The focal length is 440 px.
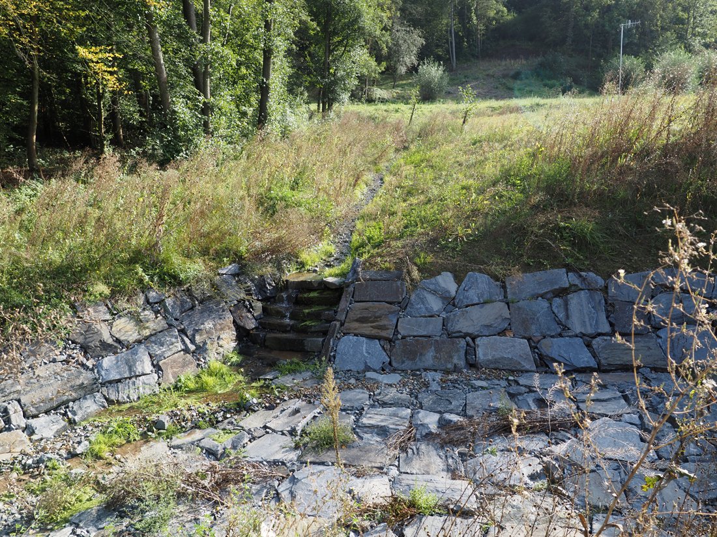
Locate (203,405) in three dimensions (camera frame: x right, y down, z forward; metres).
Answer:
(-1.68, 1.49, 4.80)

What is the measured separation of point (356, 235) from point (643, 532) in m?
6.04

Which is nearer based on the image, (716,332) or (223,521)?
(223,521)

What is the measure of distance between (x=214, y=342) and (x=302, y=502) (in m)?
3.36

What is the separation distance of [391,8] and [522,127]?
27.2m

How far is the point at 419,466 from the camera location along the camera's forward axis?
11.4ft

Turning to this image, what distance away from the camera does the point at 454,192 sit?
8.04m

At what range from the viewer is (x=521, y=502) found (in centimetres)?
273

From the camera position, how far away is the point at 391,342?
5.62 m

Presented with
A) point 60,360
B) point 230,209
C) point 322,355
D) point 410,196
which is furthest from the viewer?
point 410,196

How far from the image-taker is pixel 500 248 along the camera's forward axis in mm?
6250

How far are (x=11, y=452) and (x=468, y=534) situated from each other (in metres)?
4.05

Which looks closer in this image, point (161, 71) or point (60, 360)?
point (60, 360)

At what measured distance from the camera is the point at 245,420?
4.46 meters

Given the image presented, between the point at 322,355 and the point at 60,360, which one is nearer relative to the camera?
the point at 60,360

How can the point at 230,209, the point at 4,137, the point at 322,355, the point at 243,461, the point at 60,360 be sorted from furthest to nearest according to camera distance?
the point at 4,137
the point at 230,209
the point at 322,355
the point at 60,360
the point at 243,461

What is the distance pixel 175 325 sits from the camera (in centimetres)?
565

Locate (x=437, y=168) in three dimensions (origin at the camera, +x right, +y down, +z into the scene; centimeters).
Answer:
(184, -232, 1029)

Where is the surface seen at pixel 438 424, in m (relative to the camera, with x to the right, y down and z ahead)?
(0.74, 1.44, 4.09)

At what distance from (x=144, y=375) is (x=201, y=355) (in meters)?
0.75

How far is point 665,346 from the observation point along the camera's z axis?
5012mm

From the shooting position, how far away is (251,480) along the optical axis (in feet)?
11.2

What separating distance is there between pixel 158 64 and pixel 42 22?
2519 mm
